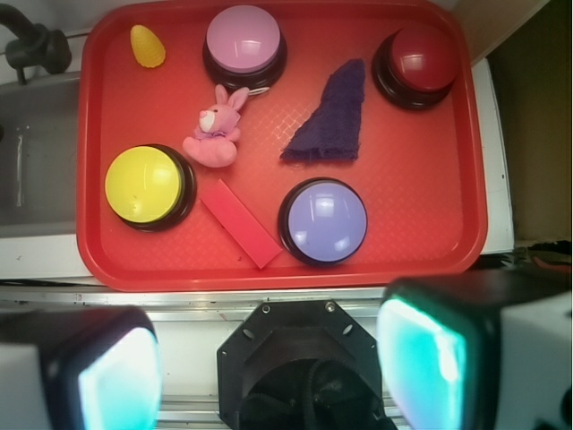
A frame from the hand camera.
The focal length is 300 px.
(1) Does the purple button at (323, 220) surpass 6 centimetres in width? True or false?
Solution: True
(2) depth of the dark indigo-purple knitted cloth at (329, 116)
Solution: About 28.6 centimetres
